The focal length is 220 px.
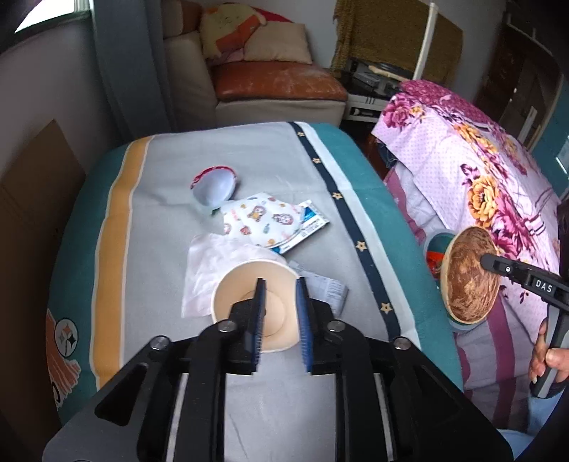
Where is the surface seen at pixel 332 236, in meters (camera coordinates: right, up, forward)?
(0.072, -0.008, 0.289)

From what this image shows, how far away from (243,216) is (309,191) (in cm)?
11.4

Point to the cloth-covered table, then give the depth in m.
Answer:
(159, 213), 0.283 m

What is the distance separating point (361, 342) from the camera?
65mm

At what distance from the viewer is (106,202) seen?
0.931 feet

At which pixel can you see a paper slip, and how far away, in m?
(330, 291), 0.234 m

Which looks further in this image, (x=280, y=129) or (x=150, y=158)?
(x=280, y=129)

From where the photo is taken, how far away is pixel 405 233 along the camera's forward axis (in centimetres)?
30.4

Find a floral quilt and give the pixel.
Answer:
(480, 159)

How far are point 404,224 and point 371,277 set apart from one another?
0.123 m

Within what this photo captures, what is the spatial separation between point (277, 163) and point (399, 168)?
49.4 centimetres

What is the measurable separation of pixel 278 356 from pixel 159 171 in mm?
340

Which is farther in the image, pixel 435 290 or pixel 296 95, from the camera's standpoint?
pixel 296 95

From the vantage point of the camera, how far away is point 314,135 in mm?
425

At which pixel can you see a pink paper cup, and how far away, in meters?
(235, 291), 0.152 meters

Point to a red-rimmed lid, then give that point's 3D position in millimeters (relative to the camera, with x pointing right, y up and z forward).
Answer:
(213, 187), at (-92, 61, 295)

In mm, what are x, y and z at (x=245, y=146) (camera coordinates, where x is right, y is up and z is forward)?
(-61, 156, 382)

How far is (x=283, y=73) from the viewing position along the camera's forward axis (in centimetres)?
87.7

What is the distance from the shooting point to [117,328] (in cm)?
19.1

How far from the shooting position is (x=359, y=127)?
130.0cm

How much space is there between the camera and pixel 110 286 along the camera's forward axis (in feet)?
0.711

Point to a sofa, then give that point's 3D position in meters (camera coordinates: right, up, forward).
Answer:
(277,85), at (-0.006, 0.647, 0.816)

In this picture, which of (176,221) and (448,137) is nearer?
(176,221)
